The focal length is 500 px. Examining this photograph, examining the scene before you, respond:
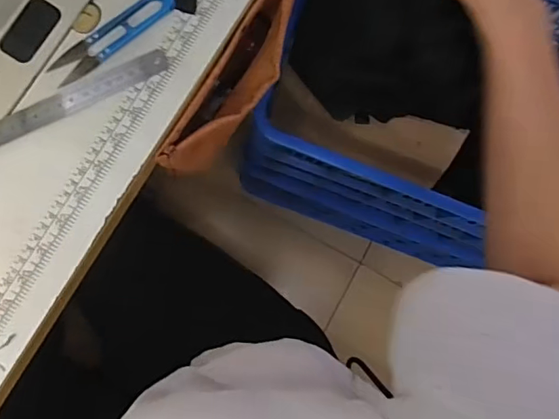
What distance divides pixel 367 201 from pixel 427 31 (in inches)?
14.87

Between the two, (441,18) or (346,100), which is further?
(346,100)

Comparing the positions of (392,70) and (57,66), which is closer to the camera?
(57,66)

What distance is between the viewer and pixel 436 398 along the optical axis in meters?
0.239

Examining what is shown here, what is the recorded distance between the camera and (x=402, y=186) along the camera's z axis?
0.670 meters

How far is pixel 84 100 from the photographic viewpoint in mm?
391

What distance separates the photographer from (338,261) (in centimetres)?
120.9

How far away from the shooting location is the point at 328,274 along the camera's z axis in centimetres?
121.1

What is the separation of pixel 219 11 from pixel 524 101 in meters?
0.242

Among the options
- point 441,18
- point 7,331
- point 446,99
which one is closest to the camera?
point 7,331

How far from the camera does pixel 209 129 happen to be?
436 mm

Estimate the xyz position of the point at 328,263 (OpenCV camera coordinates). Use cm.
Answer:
(11.4, 12.5, 121.1)

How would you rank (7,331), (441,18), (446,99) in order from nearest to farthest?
(7,331) → (441,18) → (446,99)

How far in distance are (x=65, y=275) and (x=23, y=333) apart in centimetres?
5.1

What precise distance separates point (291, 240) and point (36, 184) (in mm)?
853

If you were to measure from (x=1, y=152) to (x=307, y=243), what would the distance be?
87.9 cm

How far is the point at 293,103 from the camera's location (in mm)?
687

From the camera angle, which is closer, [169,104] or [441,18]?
[169,104]

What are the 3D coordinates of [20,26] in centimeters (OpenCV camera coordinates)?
(-20.8, -14.7, 38.4)

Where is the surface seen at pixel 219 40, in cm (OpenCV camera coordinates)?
(-4.9, -14.0, 40.7)

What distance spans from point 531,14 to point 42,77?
36.7cm

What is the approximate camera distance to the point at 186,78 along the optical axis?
40.2cm

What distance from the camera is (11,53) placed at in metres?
0.383
